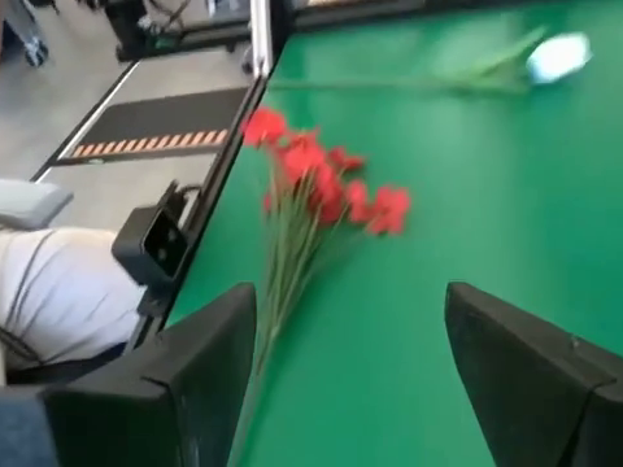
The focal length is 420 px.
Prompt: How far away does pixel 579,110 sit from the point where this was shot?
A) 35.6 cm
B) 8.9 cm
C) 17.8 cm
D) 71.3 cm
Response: A

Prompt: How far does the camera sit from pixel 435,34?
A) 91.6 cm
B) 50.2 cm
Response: B

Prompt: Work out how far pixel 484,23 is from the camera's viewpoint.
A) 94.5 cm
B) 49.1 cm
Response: B

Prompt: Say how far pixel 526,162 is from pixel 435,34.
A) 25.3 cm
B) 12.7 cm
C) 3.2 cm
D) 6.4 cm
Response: A

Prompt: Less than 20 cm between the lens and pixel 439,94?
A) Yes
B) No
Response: B

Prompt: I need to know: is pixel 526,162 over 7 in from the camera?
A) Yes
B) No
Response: A

